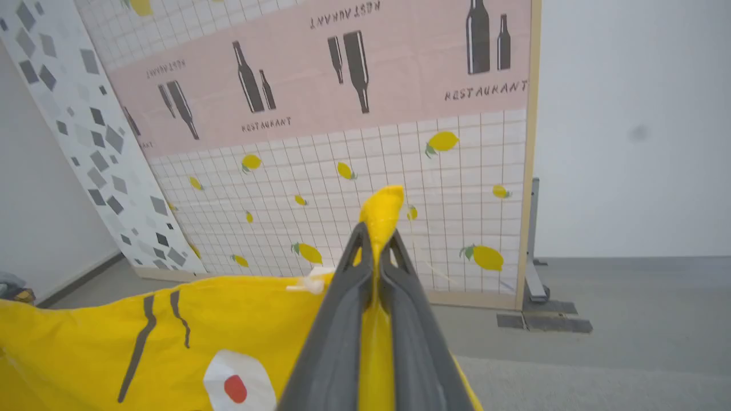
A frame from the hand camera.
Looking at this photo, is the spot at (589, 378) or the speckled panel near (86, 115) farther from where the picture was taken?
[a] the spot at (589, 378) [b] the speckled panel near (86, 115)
b
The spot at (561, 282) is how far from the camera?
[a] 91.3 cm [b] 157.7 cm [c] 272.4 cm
a
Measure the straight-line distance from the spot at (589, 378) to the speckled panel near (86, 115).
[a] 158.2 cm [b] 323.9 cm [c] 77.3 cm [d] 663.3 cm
a
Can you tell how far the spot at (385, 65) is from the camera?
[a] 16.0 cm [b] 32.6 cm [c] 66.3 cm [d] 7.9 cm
c
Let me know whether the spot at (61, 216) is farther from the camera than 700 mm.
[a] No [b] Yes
b
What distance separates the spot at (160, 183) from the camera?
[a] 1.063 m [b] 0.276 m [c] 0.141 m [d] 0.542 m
a
